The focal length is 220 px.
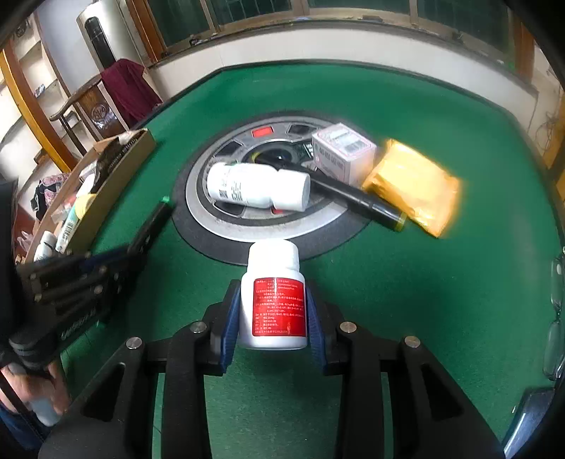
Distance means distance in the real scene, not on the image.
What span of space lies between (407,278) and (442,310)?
37 mm

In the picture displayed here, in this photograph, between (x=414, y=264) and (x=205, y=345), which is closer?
(x=205, y=345)

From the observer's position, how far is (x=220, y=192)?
0.171 metres

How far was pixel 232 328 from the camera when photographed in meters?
0.084

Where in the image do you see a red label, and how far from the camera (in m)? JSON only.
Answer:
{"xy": [277, 300], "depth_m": 0.096}

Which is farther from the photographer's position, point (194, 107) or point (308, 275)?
point (194, 107)

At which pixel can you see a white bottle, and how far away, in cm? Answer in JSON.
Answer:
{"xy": [257, 186], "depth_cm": 15.9}

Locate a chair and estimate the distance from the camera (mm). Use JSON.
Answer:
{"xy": [101, 112], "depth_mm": 688}

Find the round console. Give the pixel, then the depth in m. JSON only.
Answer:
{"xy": [226, 226], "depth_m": 0.182}

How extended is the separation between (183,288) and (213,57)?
159.5 centimetres

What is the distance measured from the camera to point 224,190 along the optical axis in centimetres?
16.9

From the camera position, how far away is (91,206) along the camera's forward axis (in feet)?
0.678

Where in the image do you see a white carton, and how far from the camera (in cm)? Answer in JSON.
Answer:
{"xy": [344, 151], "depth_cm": 15.3}

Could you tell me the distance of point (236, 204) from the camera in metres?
0.192

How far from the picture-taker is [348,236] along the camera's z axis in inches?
6.05

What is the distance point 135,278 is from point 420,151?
318 millimetres

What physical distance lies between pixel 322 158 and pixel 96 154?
18.42 inches

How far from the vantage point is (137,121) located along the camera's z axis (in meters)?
0.848

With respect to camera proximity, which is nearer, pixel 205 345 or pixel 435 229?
pixel 205 345

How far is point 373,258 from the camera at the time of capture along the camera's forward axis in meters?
0.140

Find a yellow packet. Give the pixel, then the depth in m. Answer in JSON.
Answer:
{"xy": [417, 186], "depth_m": 0.137}

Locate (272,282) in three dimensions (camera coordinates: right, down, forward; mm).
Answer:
(0, 23, 100)

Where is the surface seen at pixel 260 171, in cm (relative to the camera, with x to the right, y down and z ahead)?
(-0.9, -4.8, 16.2)
